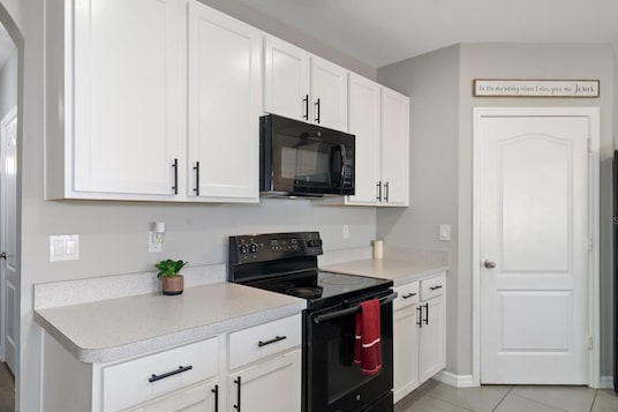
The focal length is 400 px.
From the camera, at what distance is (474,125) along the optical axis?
121 inches

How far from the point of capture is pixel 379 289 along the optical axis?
7.39 ft

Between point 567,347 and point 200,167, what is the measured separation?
2.97 m

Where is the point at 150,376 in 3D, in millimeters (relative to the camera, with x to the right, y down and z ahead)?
(-514, 552, 1244)

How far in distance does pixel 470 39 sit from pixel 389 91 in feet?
2.22

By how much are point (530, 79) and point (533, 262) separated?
135 cm

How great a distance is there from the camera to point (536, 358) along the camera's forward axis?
303 cm

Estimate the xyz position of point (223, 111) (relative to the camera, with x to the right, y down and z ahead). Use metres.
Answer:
(-0.41, -0.45, 1.89)

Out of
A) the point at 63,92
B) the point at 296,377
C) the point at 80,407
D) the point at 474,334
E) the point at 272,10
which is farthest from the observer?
the point at 474,334

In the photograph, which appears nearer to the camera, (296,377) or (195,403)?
(195,403)

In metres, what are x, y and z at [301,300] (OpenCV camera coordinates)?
(-0.04, 0.43, 1.79)

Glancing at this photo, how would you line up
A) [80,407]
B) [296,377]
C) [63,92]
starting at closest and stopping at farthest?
[80,407] → [63,92] → [296,377]

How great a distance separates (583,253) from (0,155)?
15.3ft

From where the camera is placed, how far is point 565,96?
10.0 ft

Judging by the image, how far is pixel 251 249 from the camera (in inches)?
90.3

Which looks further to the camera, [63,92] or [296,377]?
[296,377]

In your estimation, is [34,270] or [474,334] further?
[474,334]

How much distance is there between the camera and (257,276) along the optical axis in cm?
232

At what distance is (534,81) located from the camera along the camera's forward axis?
3.06 meters

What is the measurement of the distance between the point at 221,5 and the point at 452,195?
207 cm

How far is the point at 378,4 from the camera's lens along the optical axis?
249cm

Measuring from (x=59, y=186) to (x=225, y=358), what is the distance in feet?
3.01

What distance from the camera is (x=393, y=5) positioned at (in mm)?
2511
